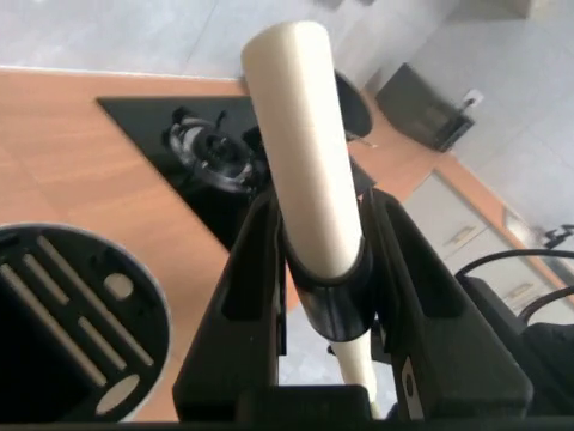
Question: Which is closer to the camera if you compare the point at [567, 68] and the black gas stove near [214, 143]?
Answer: the black gas stove near [214, 143]

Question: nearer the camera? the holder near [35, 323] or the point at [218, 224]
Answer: the holder near [35, 323]

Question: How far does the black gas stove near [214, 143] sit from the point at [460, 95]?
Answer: around 1.53 m

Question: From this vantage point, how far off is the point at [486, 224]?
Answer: around 1.73 m

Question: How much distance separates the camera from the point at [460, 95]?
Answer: around 1.86 m

